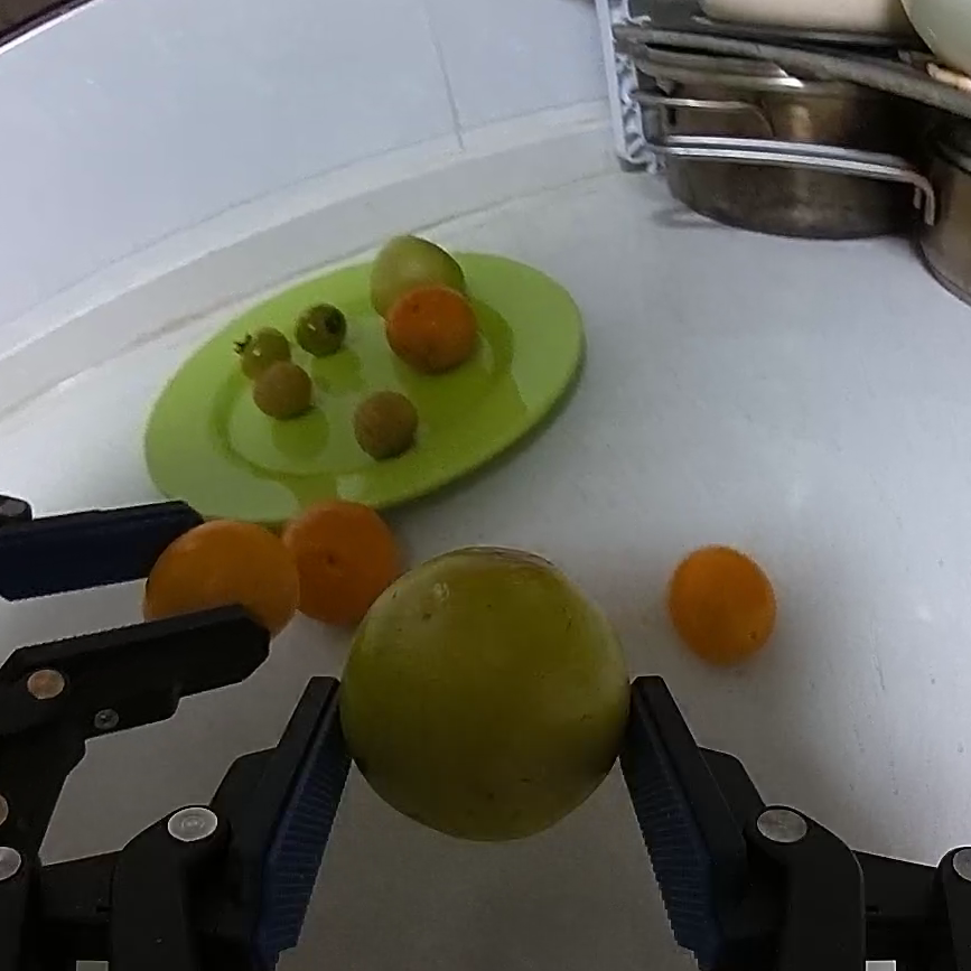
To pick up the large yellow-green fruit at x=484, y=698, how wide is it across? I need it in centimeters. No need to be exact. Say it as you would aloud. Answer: Four centimetres.
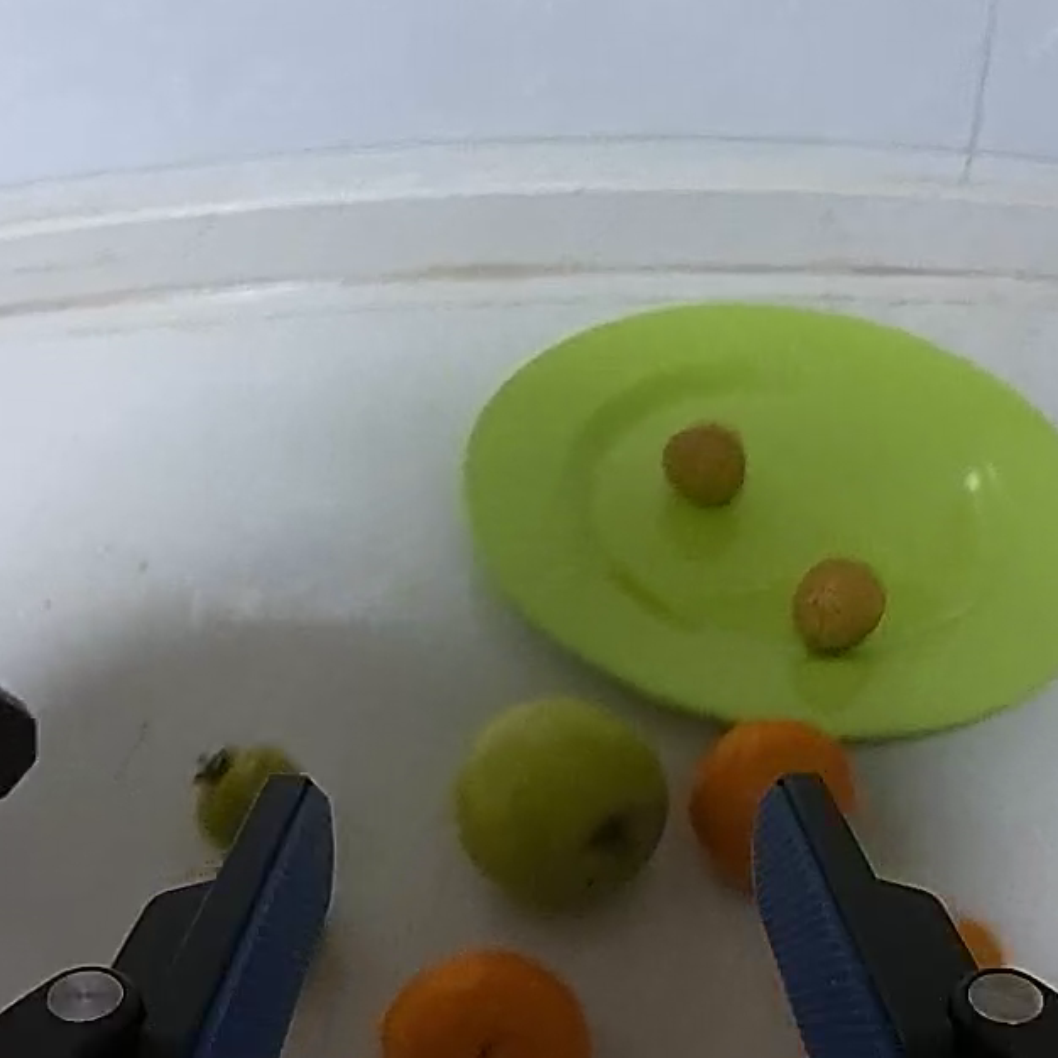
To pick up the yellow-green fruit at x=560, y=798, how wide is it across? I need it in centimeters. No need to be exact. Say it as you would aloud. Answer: Five centimetres.
